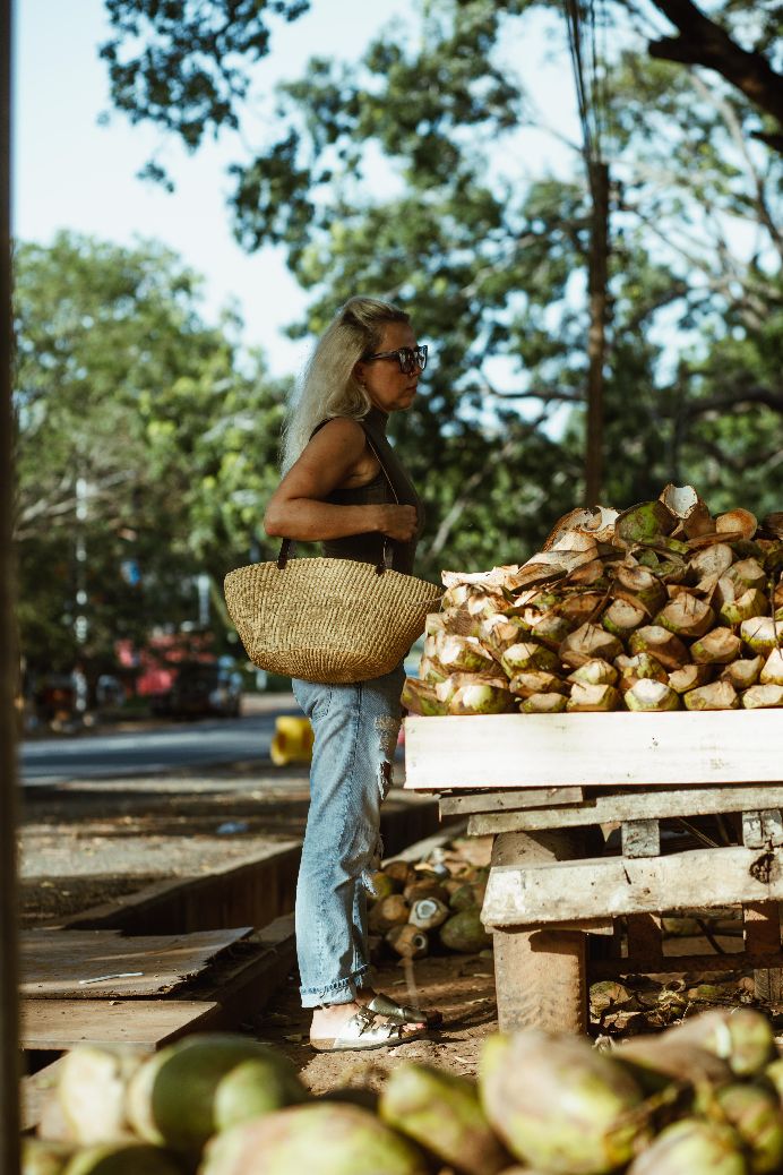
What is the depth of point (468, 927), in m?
5.22
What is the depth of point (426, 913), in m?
5.32
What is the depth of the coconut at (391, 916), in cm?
547.3
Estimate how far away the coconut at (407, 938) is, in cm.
524.6
